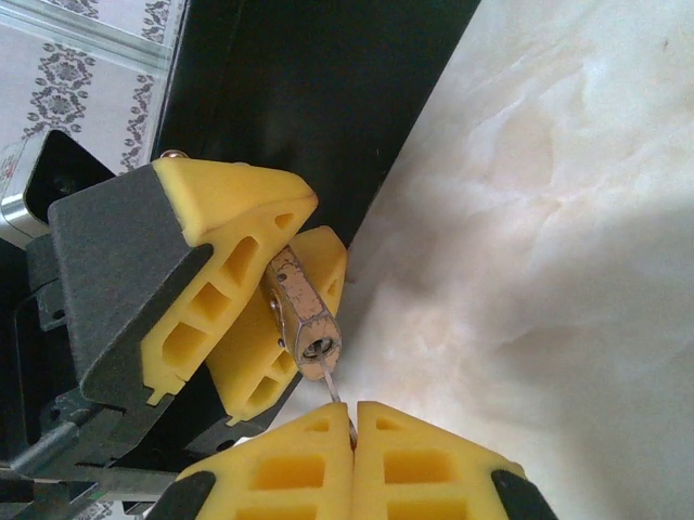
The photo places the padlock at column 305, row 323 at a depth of 101 millimetres.
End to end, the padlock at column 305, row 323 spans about 34 millimetres.
